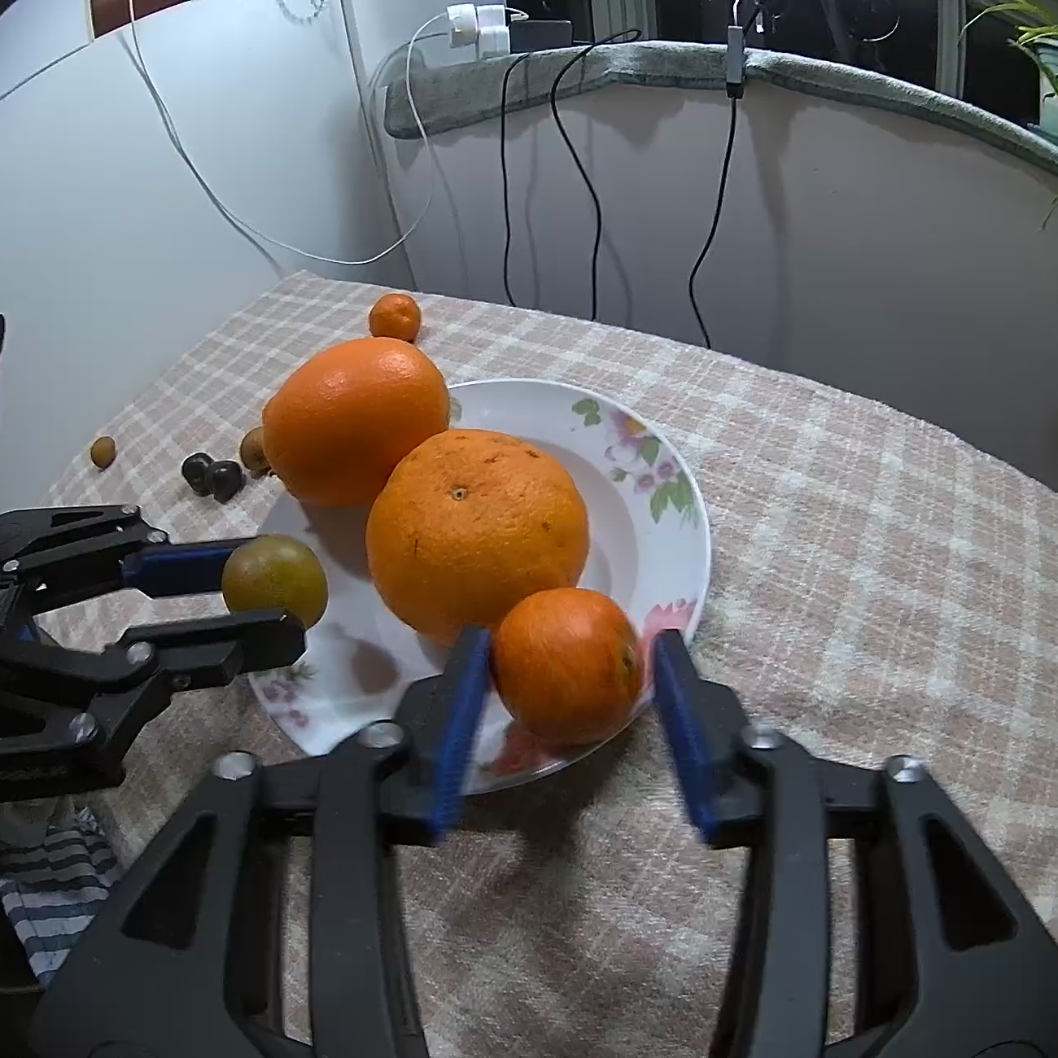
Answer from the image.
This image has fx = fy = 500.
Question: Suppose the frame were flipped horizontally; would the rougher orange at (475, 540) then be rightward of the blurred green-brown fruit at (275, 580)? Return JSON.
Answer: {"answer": "no"}

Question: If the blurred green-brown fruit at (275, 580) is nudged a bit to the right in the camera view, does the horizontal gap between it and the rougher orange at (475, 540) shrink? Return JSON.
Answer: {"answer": "yes"}

